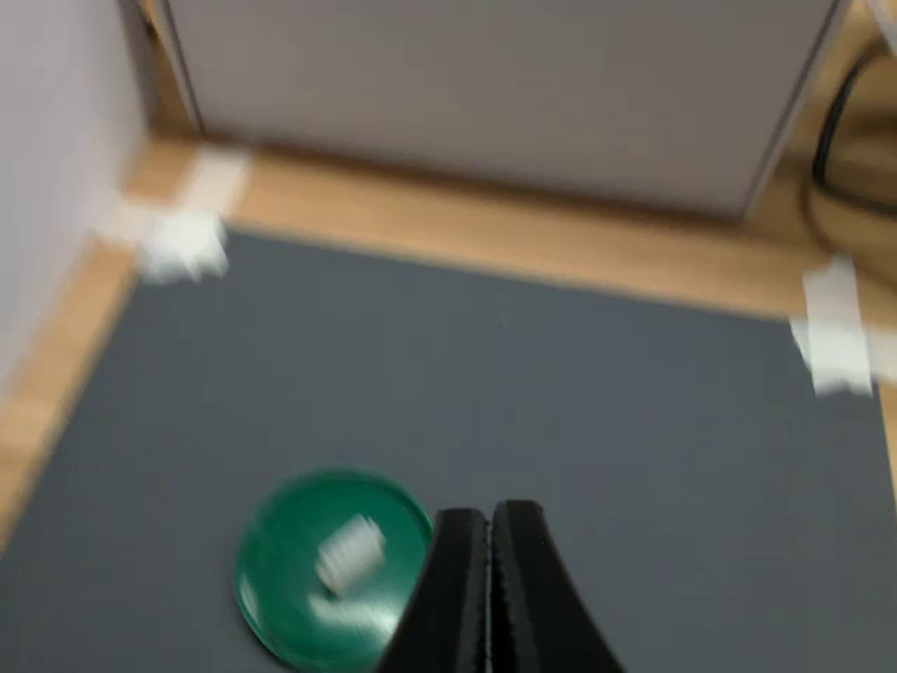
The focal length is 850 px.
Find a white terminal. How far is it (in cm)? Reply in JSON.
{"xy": [349, 550], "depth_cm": 37.3}
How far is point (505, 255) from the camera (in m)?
0.483
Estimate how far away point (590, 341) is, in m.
0.449
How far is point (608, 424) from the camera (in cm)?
42.0
